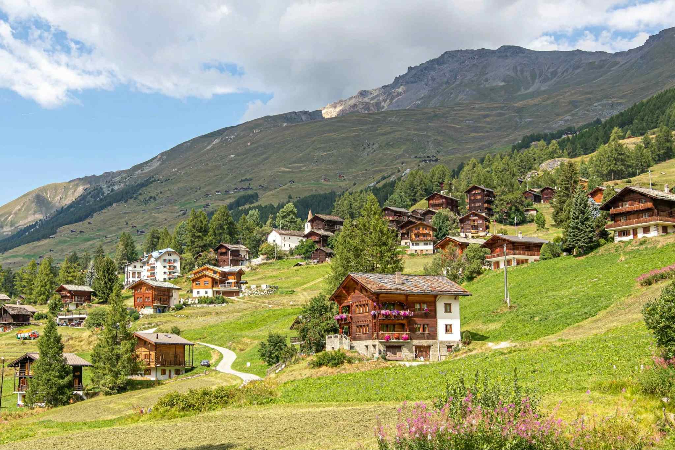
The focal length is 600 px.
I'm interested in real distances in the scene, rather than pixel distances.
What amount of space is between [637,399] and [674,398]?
216 cm

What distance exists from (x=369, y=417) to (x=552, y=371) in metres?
11.9

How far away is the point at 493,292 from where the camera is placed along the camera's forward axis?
77.8m

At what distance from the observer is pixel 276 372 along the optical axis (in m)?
60.5

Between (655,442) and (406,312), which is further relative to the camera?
(406,312)

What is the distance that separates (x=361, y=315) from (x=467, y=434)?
4558 centimetres

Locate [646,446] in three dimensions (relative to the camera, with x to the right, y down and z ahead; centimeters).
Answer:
(952, 684, 1842)

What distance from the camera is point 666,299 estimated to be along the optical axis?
2708 cm

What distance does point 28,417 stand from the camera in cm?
5725

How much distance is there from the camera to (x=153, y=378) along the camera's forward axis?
78.6 m

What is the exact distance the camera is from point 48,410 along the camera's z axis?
204ft

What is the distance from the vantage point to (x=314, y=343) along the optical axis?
208 feet

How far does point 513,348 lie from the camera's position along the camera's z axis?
4844 cm

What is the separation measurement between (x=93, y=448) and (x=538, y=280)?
5915 centimetres

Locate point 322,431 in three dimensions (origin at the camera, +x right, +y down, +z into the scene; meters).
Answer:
(-0.72, 9.72, 28.09)

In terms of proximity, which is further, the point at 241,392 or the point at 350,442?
the point at 241,392

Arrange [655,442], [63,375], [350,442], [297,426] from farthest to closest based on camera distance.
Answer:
1. [63,375]
2. [297,426]
3. [350,442]
4. [655,442]

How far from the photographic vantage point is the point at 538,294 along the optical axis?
226ft

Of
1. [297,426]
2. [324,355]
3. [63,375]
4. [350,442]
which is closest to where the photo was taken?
[350,442]

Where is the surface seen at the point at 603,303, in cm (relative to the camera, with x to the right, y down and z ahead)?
(2588, 760, 5806)

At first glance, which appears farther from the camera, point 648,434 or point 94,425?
point 94,425

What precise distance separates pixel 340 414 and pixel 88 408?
35.4 meters

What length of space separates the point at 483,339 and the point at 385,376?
17711mm
